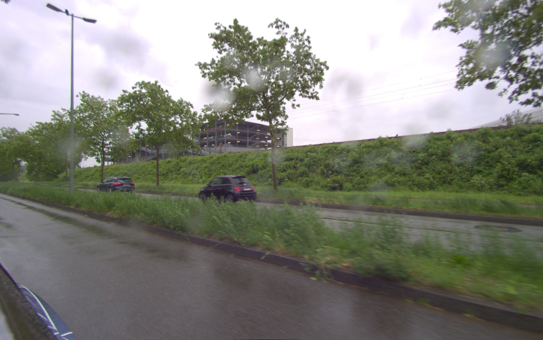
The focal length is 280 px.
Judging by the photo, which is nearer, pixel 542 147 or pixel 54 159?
pixel 542 147

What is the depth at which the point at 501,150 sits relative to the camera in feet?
70.5

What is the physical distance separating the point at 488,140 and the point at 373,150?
983cm

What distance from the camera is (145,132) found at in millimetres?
29139

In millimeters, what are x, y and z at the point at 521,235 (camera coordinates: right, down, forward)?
(8096, 2036, 8975)

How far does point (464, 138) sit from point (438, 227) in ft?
62.2

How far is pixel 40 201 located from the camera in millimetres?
16311

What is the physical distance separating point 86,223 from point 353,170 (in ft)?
79.6

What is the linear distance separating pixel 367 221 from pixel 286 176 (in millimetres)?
20516

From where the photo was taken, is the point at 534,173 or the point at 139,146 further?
the point at 139,146

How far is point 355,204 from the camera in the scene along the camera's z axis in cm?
1237

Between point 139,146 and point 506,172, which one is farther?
point 139,146

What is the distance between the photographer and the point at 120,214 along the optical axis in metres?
8.98

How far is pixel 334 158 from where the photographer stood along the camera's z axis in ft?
110

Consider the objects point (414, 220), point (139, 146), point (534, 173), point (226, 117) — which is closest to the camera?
point (414, 220)

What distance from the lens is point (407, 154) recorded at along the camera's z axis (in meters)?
26.9

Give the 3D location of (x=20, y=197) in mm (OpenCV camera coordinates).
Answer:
(-16849, 1909, 19279)

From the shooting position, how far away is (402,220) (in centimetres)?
1105

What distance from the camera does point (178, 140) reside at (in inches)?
1062

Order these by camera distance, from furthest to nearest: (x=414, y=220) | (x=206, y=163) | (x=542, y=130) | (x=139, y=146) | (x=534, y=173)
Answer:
(x=206, y=163)
(x=139, y=146)
(x=542, y=130)
(x=534, y=173)
(x=414, y=220)

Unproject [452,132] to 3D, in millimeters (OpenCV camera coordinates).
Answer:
(17553, -3367, 26700)

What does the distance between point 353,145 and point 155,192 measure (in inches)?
899

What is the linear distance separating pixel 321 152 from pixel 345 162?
4.58 meters
